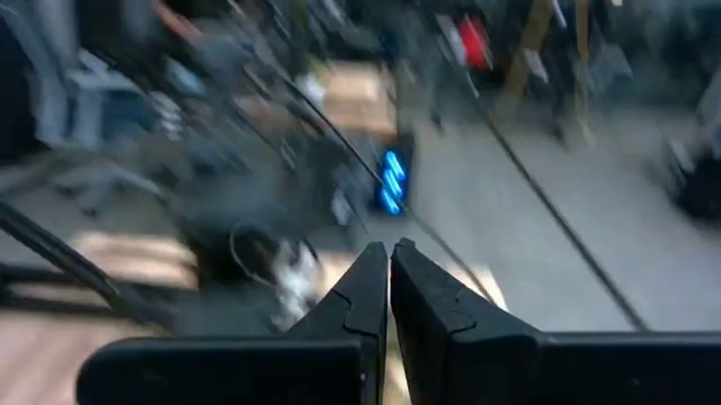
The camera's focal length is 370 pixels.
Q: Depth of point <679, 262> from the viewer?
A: 2.27m
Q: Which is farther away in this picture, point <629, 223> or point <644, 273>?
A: point <629, 223>
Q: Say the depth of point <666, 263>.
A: 2.25m
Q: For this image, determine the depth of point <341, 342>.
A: 0.04m
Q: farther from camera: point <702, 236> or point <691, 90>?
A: point <691, 90>
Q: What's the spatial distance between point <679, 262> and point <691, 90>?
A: 3.03m
